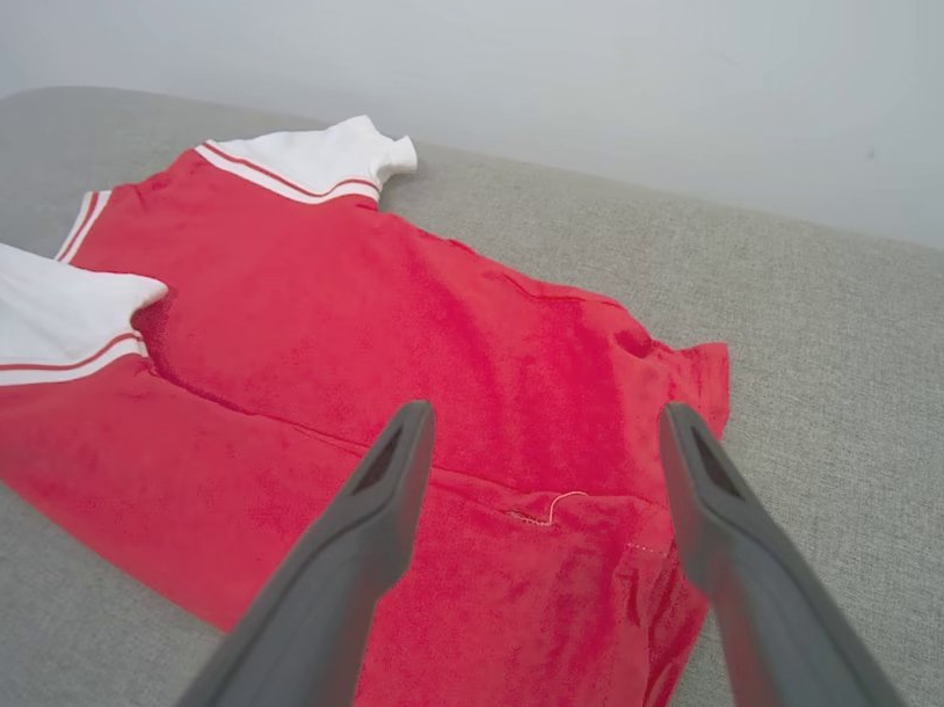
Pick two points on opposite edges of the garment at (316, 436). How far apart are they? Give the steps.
Real size ≈ 21.0 cm
Endpoints: (211, 623), (431, 233)
Size in the image = sqrt((431 - 211)^2 + (623 - 233)^2) = 448 px
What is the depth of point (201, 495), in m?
0.248
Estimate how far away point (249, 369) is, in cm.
29.4
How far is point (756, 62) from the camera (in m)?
0.476
